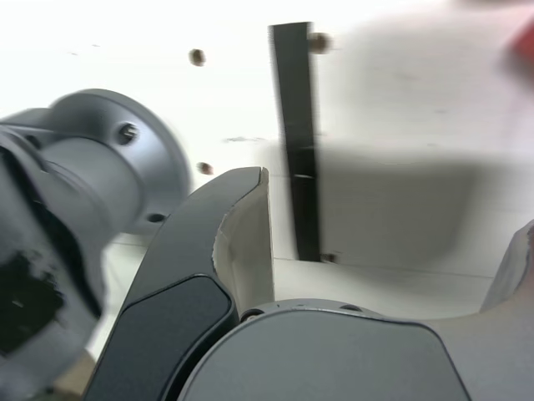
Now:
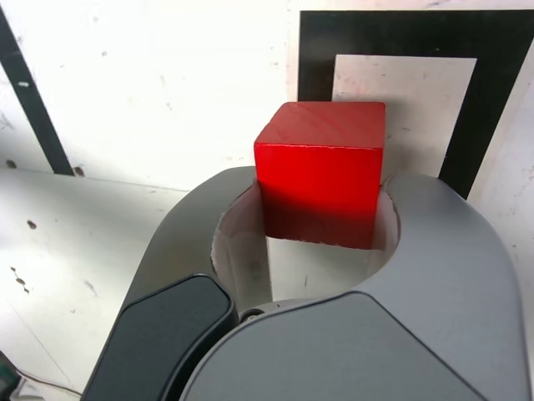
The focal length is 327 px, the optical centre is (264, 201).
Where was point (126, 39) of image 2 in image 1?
[473, 132]
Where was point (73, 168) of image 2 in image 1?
[324, 255]
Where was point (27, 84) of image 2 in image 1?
[310, 177]
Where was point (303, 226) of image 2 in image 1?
moved
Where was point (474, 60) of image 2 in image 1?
out of view
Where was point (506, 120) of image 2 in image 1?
out of view
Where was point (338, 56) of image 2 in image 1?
out of view
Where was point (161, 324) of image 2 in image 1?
on the gripper
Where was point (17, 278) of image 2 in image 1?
hidden
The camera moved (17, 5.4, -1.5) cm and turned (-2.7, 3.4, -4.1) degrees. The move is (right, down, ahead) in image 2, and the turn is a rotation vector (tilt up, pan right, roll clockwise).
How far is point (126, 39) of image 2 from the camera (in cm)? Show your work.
Match in image 1: (473, 132)
Lens distortion: small
With the camera's turn undone = (473, 132) rotated by (2.7, -3.4, 4.1) degrees = (453, 133)
Shift in x = 453 - 126 = 327 px
Pixels from centre = 453 - 264 = 189 px
Depth = (focal length * move right - pixels from centre * move ahead) / shift = (327 * 17 - 189 * (-1.5)) / 327 = (5559 - (-283.5)) / 327 = 5842.5 / 327 = 17.9 cm
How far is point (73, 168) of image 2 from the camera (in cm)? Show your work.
Match in image 1: (324, 255)
Lens distortion: small
With the camera's turn undone = (324, 255) rotated by (2.7, -3.4, 4.1) degrees = (300, 242)
Shift in x = 300 - 73 = 227 px
Pixels from centre = 300 - 264 = 36 px
Depth = (focal length * move right - pixels from centre * move ahead) / shift = (327 * 17 - 36 * (-1.5)) / 227 = (5559 - (-54)) / 227 = 5613 / 227 = 24.7 cm
